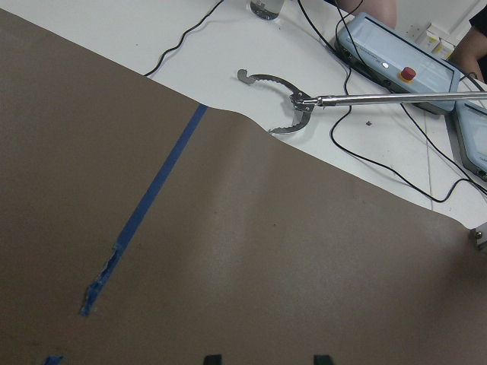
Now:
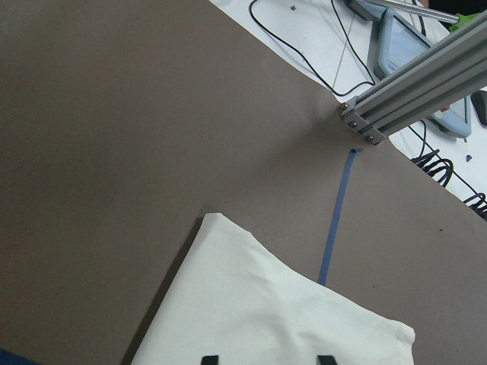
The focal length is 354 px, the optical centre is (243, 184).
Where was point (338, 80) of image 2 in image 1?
[433, 186]
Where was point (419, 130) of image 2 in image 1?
out of view
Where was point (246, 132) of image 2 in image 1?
[393, 296]
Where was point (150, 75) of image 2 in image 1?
[289, 258]
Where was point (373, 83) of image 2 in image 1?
[468, 178]
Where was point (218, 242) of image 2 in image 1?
out of view
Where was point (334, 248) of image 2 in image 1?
out of view
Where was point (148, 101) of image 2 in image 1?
[295, 289]
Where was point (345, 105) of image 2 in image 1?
[477, 232]
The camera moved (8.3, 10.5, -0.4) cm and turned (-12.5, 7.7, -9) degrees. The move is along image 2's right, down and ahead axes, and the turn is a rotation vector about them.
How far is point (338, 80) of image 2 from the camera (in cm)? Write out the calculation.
Match in image 1: (433, 186)
Lens distortion: small
Corrected for the turn = (433, 186) rotated by (12.5, -7.7, 9) degrees = (381, 135)
Parallax in y = 135 − 80 = 55 px
Pixels from centre = 135 − 184 = -49 px
Depth = (focal length × move down − pixels from centre × move ahead) / parallax = (354 × 10.5 − (-49) × (-0.4)) / 55 = (3717 − 19.6) / 55 = 3697.4 / 55 = 67.2 cm
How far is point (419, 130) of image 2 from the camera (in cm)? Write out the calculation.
Match in image 1: out of view, so can't triangulate
Depth ≈ 74.0 cm
